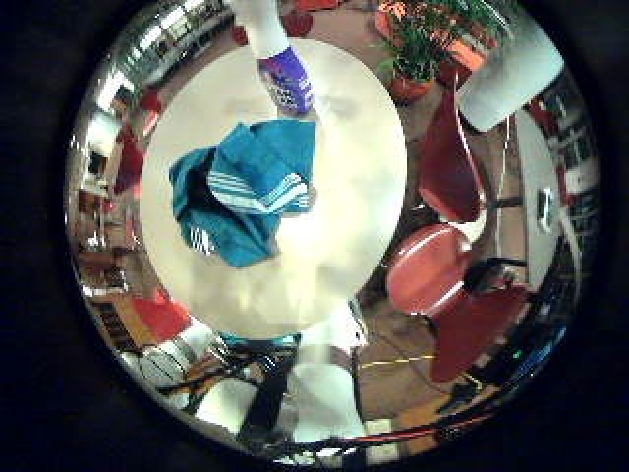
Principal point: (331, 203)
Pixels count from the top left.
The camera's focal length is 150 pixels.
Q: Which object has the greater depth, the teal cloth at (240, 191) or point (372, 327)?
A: point (372, 327)
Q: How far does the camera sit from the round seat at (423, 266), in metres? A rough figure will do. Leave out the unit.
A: 0.58
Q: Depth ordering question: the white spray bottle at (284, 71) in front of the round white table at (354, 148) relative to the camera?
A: yes
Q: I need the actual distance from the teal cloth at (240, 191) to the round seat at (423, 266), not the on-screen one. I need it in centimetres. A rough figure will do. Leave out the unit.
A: 75
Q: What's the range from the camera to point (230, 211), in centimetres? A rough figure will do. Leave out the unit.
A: 23
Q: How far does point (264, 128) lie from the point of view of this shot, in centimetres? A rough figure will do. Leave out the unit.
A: 27
